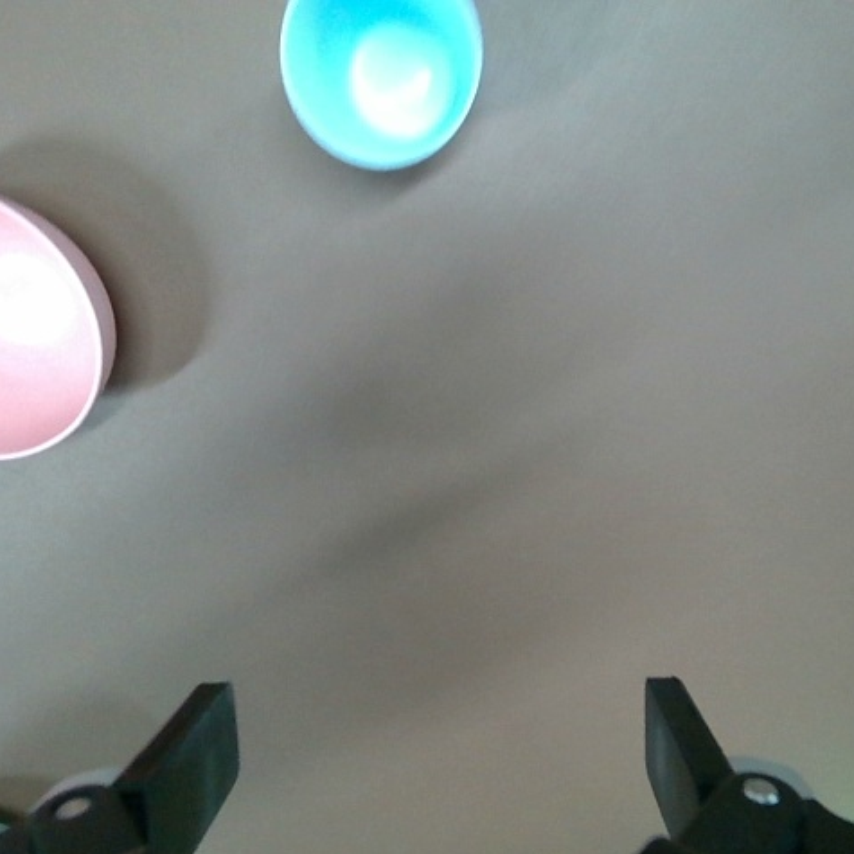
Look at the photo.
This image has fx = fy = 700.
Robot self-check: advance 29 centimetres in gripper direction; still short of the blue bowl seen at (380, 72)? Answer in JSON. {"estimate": false}
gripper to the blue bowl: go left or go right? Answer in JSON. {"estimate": "left"}
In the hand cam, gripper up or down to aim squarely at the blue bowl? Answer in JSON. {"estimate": "up"}
